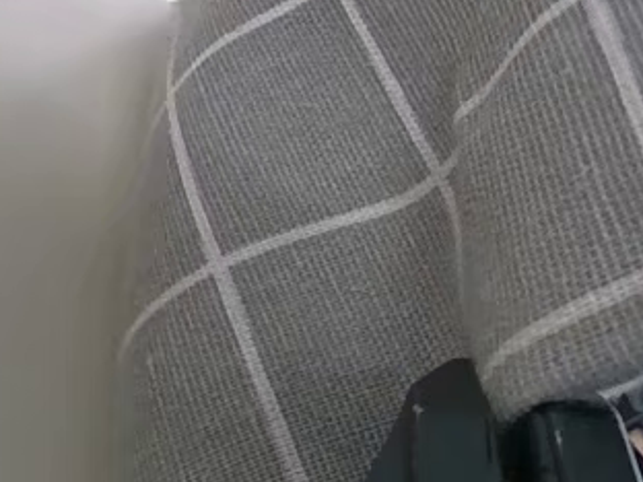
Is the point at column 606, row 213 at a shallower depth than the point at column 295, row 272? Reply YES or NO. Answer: YES
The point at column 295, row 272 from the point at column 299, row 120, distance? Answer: 0.030 m
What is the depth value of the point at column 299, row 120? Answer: 0.135 m
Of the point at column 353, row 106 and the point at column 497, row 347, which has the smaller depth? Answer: the point at column 497, row 347
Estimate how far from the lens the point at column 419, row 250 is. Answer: 0.112 m
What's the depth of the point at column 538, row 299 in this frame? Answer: 0.081 m
